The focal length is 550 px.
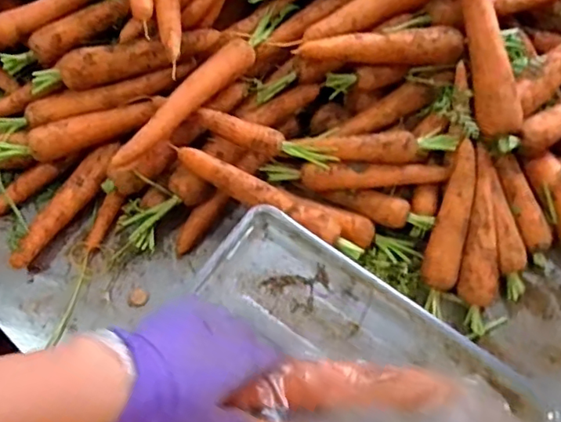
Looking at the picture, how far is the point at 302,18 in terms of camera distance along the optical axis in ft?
2.155

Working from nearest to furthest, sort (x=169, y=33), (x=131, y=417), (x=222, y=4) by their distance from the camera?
(x=131, y=417)
(x=169, y=33)
(x=222, y=4)

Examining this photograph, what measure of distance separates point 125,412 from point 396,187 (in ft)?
1.521

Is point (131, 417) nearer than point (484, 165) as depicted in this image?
Yes

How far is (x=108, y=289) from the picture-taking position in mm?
622

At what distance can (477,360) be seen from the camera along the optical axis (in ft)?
1.708

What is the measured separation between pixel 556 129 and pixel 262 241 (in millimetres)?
381

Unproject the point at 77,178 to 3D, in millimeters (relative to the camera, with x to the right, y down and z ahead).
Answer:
(-242, -39, 639)

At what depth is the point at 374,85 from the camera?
67.2cm

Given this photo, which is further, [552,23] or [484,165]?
[552,23]

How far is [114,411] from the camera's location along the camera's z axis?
0.318 meters

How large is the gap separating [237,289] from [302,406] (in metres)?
0.132

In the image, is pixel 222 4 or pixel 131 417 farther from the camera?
pixel 222 4

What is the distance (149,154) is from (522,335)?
0.471 meters

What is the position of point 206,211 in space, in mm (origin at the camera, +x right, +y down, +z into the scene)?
(-88, 0, 650)

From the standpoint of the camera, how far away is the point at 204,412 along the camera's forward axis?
35.8cm

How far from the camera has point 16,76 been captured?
0.682m

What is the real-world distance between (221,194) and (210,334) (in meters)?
0.293

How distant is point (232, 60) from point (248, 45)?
36mm

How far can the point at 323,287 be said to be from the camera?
0.539 metres

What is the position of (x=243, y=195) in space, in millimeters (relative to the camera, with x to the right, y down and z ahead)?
(-42, -17, 617)

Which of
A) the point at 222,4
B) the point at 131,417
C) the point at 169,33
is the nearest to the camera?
the point at 131,417

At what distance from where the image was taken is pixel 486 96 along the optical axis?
0.639 metres
